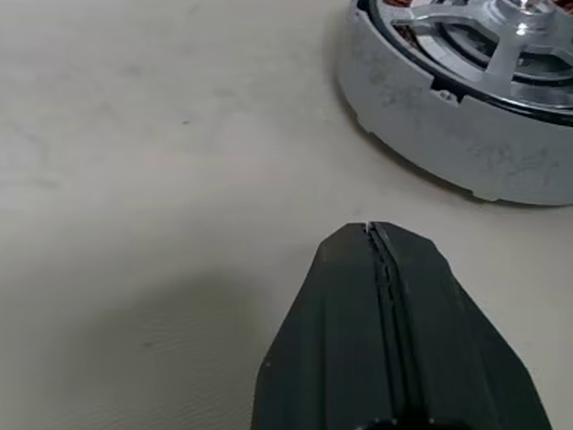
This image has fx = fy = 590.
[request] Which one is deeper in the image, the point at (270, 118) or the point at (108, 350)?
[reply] I'd go with the point at (270, 118).
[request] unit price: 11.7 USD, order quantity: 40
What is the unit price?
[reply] The unit price is 11.7 USD.
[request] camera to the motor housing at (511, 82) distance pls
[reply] It's about 0.143 metres away.
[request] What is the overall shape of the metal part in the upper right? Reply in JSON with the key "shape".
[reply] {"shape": "round"}
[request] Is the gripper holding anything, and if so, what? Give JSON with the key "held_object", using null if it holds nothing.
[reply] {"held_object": null}
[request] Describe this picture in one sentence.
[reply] A black gripper with its fingers closed points over a pale surface, with a round grey metal motor part with spokes and copper windings partly in view at the upper right.
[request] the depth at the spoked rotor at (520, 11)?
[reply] The spoked rotor at (520, 11) sits about 0.154 metres away.
